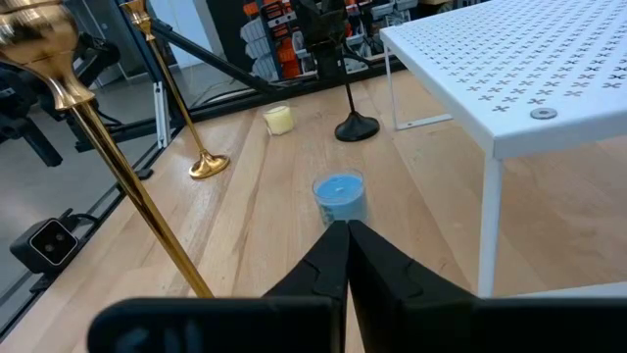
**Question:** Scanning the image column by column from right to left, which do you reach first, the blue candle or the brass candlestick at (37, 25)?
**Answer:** The blue candle.

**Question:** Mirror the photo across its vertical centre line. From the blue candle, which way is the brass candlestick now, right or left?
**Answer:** Right.

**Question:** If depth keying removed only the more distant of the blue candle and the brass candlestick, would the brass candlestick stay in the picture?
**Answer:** Yes.

